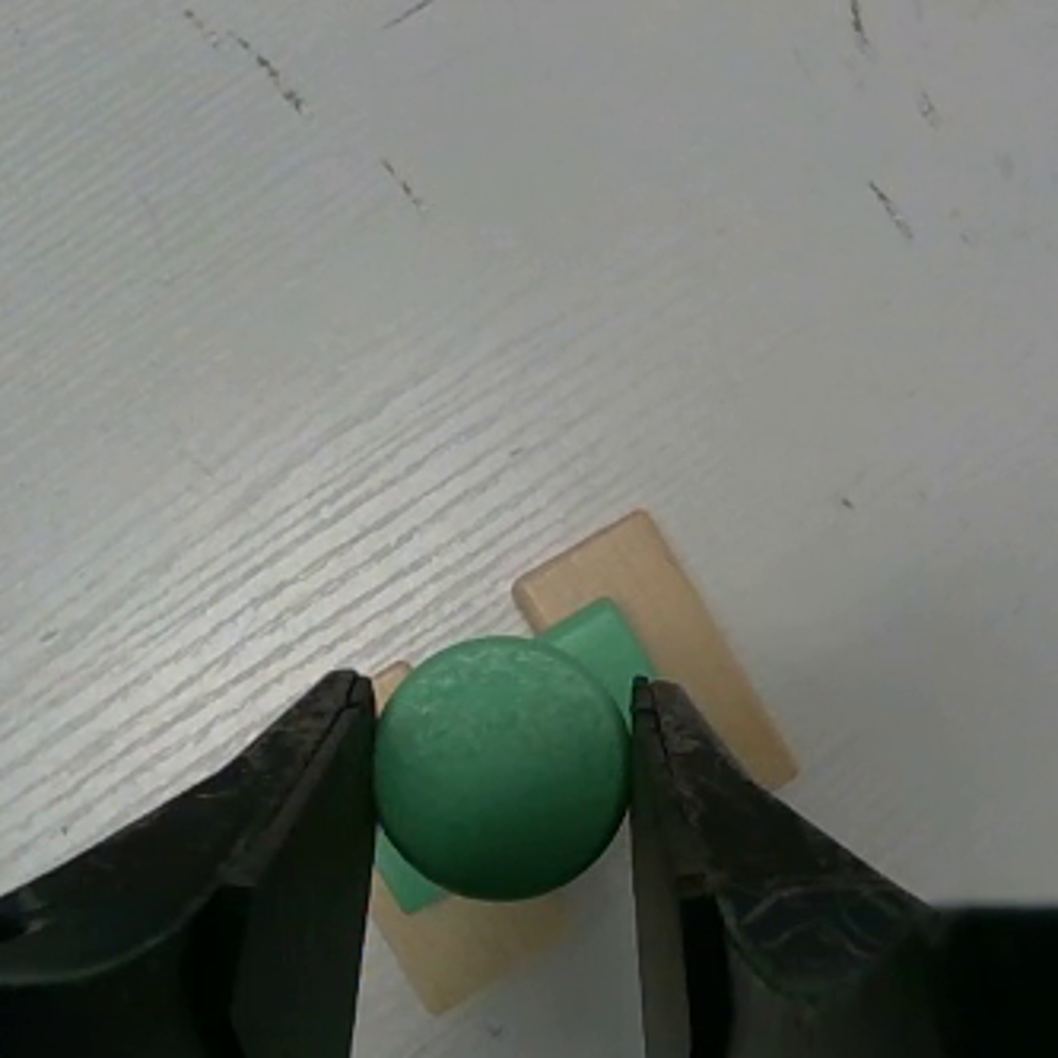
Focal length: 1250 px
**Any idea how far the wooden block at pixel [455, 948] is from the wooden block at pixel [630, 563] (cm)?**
7.9 cm

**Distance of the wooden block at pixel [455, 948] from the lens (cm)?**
22.9 cm

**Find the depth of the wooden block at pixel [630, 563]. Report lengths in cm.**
24.0 cm

